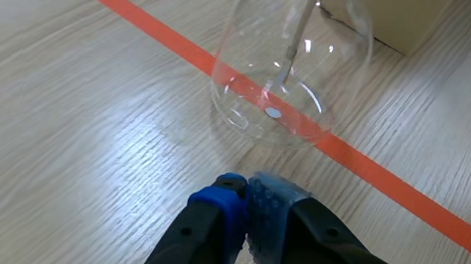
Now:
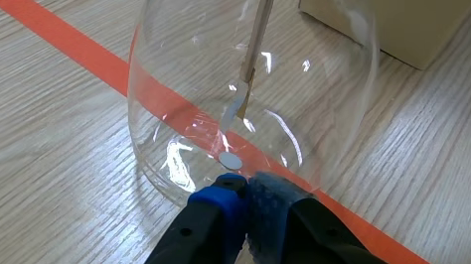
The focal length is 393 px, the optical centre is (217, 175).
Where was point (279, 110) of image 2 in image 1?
[306, 80]
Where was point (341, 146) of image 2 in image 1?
[347, 106]
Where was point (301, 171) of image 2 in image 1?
[320, 121]
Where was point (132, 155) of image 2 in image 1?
[209, 105]
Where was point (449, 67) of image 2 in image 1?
[429, 54]
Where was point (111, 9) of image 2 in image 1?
[181, 4]
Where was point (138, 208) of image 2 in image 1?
[217, 140]
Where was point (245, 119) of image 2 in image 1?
[283, 87]
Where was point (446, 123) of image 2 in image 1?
[423, 94]
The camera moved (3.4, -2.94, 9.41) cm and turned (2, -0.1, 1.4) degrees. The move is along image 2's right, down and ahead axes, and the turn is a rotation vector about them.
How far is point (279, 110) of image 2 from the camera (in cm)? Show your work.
Same point in image 1: (306, 80)
Lens distortion: small
Without the rotation = (306, 80) rotated by (-2, 0.1, -1.4) degrees = (304, 92)
Parallax in x = 304 - 279 = 25 px
Pixels from centre = 304 - 217 = 87 px
Depth = (focal length × move right - pixels from centre × move ahead) / parallax = (393 × 3.4 - 87 × 9.41) / 25 = (1336.2 - 818.67) / 25 = 517.53 / 25 = 20.7 cm
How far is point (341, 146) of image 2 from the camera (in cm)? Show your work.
Same point in image 1: (347, 106)
Lens distortion: small
Without the rotation = (347, 106) rotated by (-2, 0.1, -1.4) degrees = (345, 117)
Parallax in y = 117 - 146 = -29 px
Pixels from centre = 117 - 175 = -58 px
Depth = (focal length × move down - pixels from centre × move ahead) / parallax = (393 × (-2.94) - (-58) × 9.41) / (-29) = (-1155.42 - (-545.78)) / (-29) = -609.64 / (-29) = 21.0 cm
